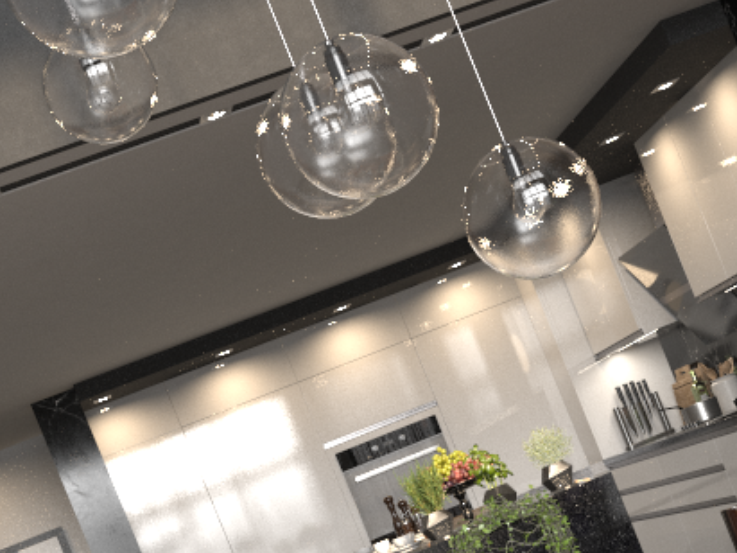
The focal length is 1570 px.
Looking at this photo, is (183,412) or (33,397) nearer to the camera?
(33,397)

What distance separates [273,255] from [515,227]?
16.0ft

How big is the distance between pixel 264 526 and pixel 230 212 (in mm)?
3368

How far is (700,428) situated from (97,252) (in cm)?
322

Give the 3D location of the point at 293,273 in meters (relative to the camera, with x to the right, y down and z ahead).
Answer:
(-0.38, 0.00, 8.13)

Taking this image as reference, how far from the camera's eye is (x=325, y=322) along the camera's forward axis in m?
9.47

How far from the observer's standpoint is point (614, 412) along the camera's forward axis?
924cm

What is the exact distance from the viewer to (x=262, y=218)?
6580mm

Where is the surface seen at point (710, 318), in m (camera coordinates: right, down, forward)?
(1.78, 0.22, 8.20)

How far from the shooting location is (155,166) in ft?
17.0

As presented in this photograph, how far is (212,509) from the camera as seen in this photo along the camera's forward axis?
30.0 feet

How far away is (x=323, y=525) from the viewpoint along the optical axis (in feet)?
30.2

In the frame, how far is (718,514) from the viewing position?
7809 millimetres

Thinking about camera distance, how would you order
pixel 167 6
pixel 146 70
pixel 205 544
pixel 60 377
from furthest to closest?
pixel 205 544 > pixel 60 377 > pixel 146 70 > pixel 167 6

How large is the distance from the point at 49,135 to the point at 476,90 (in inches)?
74.3

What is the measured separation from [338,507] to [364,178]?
23.1ft

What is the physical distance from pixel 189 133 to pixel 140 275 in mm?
1799

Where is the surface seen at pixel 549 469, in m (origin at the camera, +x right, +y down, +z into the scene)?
(0.74, 0.78, 6.38)

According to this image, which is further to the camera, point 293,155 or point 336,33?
point 336,33

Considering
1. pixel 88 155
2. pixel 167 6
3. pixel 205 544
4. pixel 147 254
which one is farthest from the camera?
pixel 205 544

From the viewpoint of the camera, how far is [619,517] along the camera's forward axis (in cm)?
625

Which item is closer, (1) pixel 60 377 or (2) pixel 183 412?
(1) pixel 60 377

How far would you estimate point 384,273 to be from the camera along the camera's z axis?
9.12m
